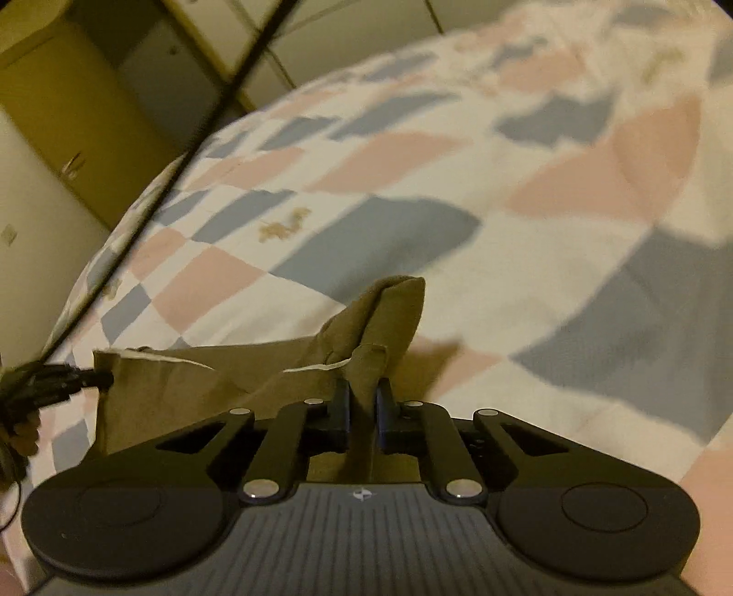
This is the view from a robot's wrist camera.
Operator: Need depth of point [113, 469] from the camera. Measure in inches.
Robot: 2.0
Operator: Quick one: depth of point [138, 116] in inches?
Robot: 64.0
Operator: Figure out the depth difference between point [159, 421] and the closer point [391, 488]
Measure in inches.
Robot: 6.8
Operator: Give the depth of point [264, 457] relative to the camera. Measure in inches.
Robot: 2.6
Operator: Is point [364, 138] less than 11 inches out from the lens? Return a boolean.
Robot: False
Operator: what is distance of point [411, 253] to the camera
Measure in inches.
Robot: 10.3
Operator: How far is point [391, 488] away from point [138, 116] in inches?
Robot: 97.5
